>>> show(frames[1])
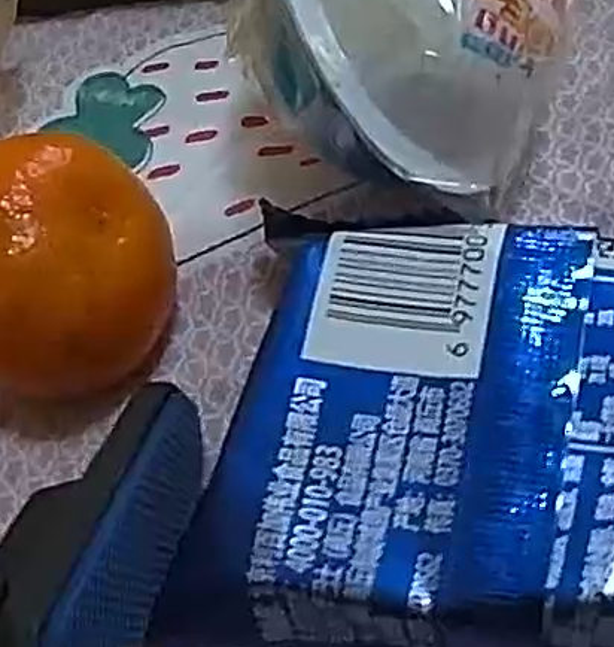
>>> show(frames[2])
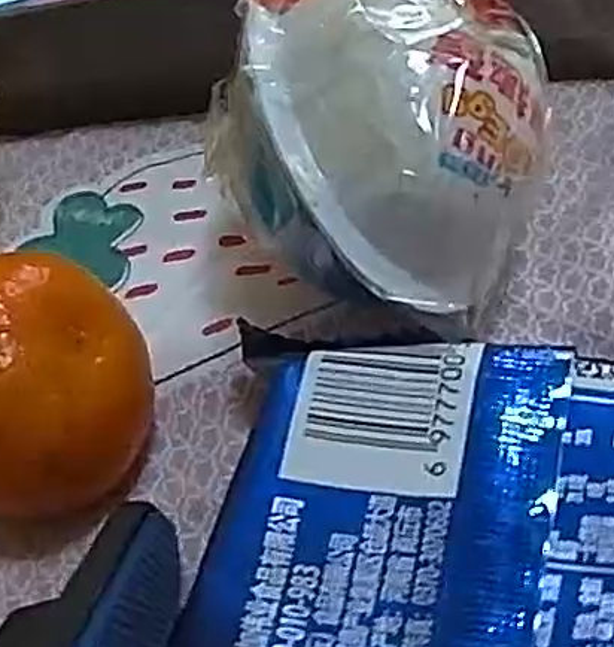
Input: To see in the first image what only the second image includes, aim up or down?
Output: up
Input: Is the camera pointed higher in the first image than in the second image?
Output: no
